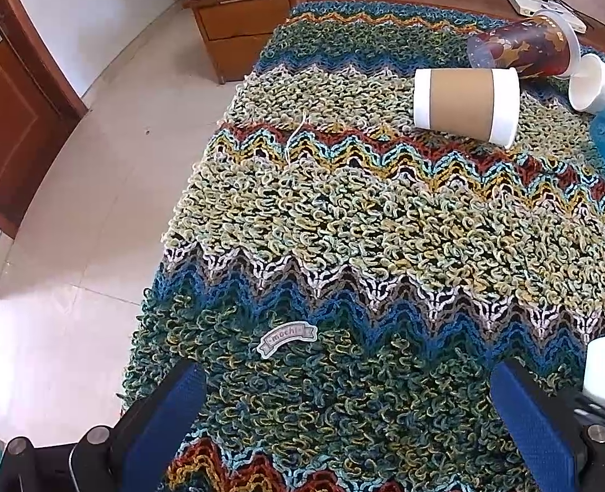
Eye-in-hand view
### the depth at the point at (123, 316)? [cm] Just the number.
102.1

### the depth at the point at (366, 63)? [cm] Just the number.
33.9

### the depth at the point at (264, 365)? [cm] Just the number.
20.8

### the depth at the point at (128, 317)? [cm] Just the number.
101.5

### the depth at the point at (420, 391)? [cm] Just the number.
18.4

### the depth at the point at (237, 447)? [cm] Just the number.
18.7

